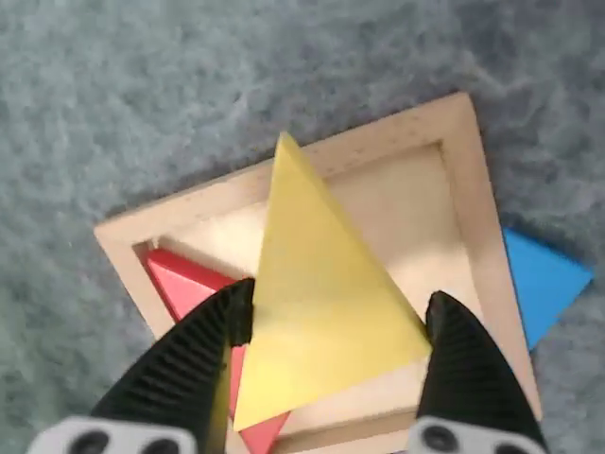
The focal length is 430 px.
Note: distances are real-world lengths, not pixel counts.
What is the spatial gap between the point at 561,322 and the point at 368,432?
0.277 feet

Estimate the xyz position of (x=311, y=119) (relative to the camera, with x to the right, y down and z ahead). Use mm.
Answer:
(4, -32, 135)

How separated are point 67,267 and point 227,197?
0.255ft

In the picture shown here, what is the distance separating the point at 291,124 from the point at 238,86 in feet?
0.07

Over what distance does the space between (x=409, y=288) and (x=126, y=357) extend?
122mm

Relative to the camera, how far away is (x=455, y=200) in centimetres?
13.3

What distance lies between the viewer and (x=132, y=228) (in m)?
0.15

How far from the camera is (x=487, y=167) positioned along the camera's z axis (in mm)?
137

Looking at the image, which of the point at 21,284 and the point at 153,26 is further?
the point at 21,284

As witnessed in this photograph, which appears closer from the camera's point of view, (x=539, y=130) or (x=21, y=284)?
(x=539, y=130)

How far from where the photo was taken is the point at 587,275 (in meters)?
0.14

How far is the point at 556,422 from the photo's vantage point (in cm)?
17.2

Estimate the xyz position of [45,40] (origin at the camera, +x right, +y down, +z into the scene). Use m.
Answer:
(-0.080, -0.058, 0.137)

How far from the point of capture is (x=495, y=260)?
5.49 inches

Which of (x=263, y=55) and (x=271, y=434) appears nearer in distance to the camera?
(x=263, y=55)

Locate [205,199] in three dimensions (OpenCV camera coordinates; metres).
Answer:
(-0.031, -0.008, 0.143)

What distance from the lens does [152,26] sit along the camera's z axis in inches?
5.15

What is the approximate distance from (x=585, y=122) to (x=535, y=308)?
0.204 ft

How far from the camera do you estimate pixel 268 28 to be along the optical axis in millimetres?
126

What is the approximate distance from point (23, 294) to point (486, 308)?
0.18 m

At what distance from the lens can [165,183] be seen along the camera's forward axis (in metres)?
0.15
